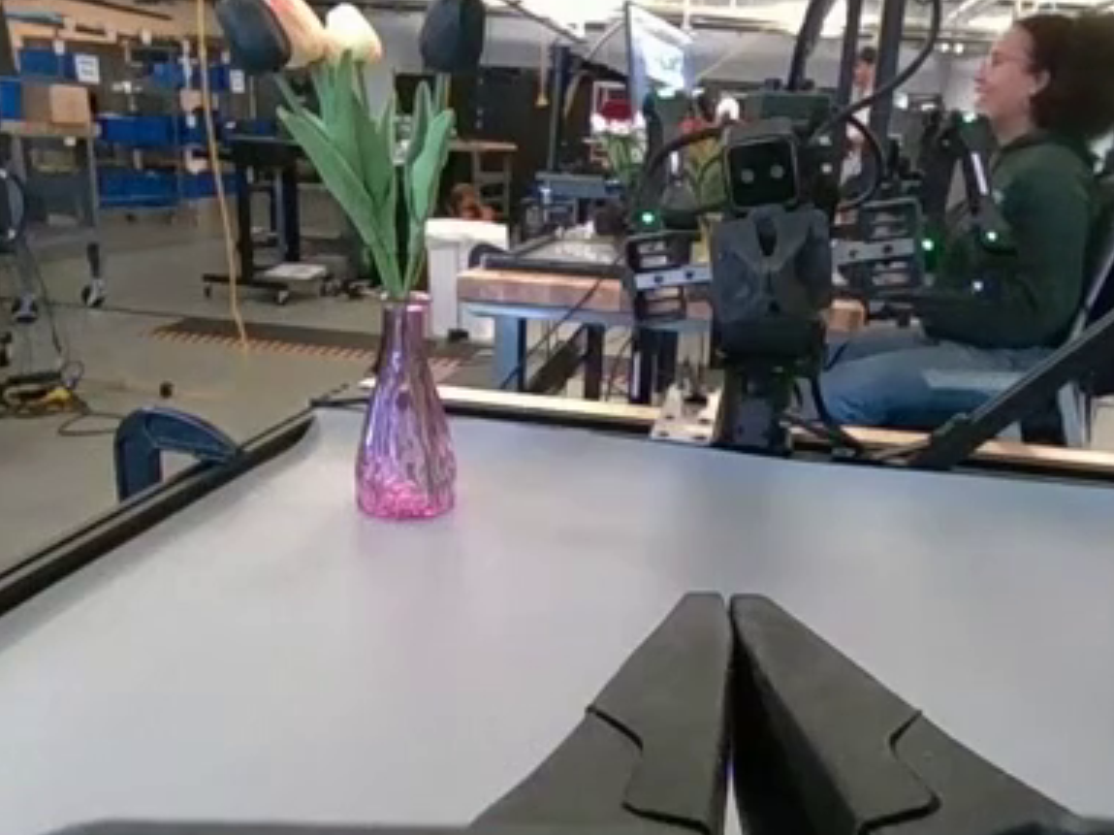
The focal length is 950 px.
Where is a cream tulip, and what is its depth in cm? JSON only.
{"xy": [347, 30], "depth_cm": 57.7}
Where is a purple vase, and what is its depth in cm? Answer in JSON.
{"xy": [405, 458], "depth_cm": 63.1}
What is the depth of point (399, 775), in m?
0.381
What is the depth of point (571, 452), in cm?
76.5
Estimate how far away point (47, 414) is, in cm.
352.7
